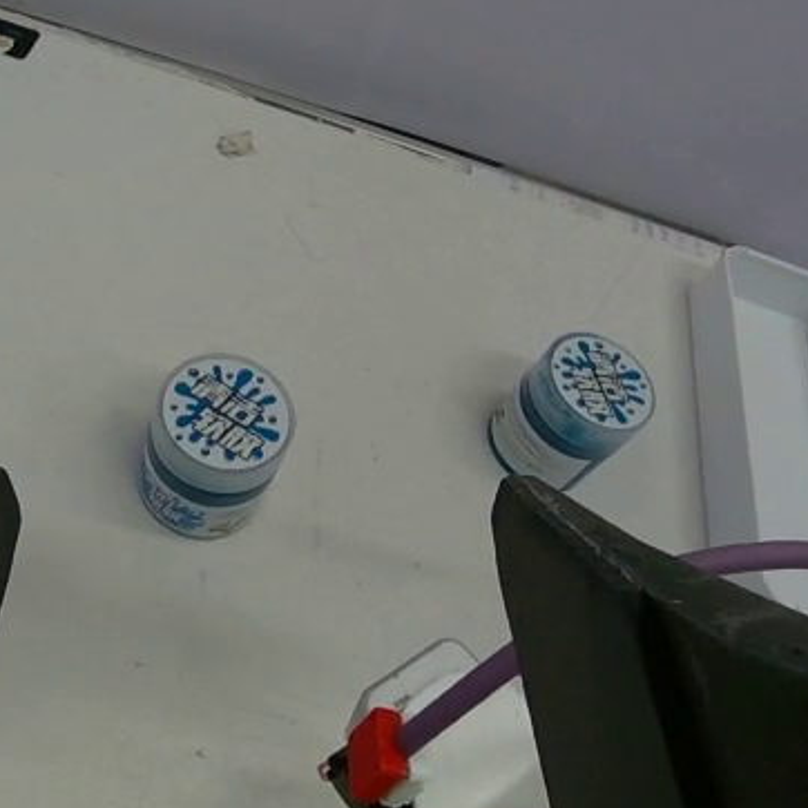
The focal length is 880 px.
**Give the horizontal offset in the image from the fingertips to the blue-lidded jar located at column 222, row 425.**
2.3 centimeters left

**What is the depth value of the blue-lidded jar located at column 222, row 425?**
39.1 centimeters

